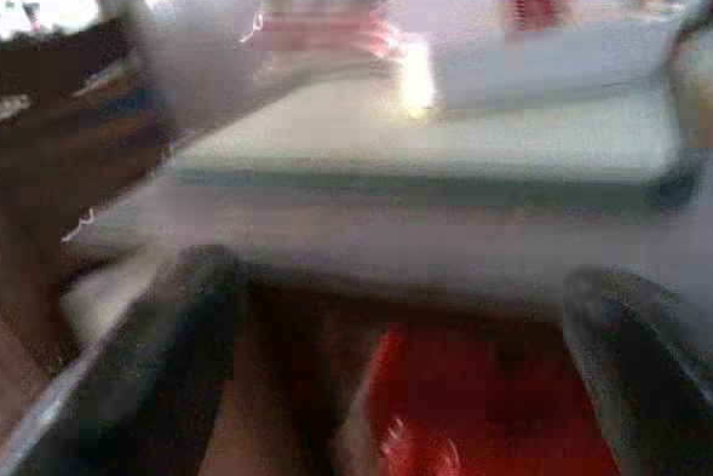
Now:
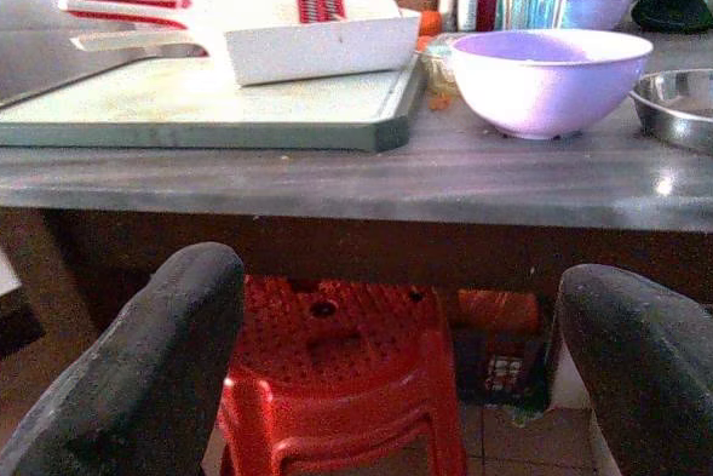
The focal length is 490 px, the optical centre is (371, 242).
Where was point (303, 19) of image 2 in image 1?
[519, 25]
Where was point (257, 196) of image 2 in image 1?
[506, 285]
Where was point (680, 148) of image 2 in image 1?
out of view
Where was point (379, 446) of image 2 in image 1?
out of view
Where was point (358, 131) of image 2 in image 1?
[640, 186]
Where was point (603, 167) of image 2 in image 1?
out of view
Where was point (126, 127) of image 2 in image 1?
[319, 170]
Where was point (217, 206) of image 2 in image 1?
[445, 292]
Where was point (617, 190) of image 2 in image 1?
out of view
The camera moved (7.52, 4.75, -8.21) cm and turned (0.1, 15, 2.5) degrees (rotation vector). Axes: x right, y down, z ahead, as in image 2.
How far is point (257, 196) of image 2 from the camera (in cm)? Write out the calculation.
In image 1: (506, 285)
Lens distortion: small
With the camera's turn undone = (506, 285) rotated by (-0.1, -15, -2.5) degrees = (376, 281)
Shift in x = 376 - 257 = 119 px
Pixels from centre = 376 - 371 = 5 px
Depth = (focal length × move right - pixels from centre × move ahead) / shift = (490 × 7.52 - 5 × (-8.21)) / 119 = (3684.8 - (-41.05)) / 119 = 3725.85 / 119 = 31.3 cm
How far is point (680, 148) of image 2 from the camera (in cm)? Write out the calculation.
In image 1: out of view, so can't triangulate
Depth by eye ≈ 33.5 cm
